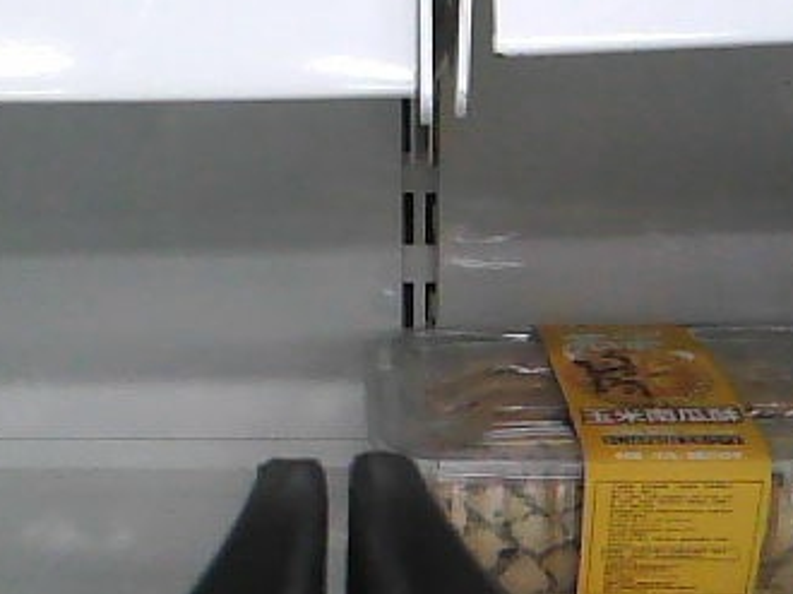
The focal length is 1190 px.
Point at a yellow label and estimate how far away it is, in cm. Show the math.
Location: (642, 467)
Opposite edges: (583, 482), (769, 460)
Span in the image = √((769 - 583)² + (482 - 460)²) = 187 px
True span ≈ 7.2 cm
Depth = focal length × true span / span in the image = 1190 × 7.2 / 187 = 45.8 cm
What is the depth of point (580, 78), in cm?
58.9
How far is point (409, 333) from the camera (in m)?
0.623
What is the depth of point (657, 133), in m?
0.594
